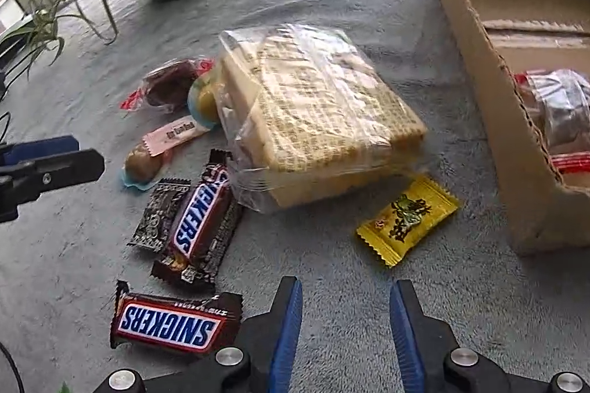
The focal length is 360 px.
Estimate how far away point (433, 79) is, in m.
0.212
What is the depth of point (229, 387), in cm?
6.8
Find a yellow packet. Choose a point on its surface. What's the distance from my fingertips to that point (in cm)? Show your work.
Where the fingertips would meet: at (345, 297), depth ≈ 12.9 cm
Yellow packet: at (425, 205), depth ≈ 16.8 cm
Forward = object depth - fingertip depth = 16.8 - 12.9 = 3.9 cm
Right of the fingertips ≈ 3.9 cm
Down from the fingertips ≈ -3.3 cm
Distance = √(forward² + right² + down²) = √(3.9² + 3.9² + (-3.3)²) = 6.4 cm
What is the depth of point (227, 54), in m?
0.169
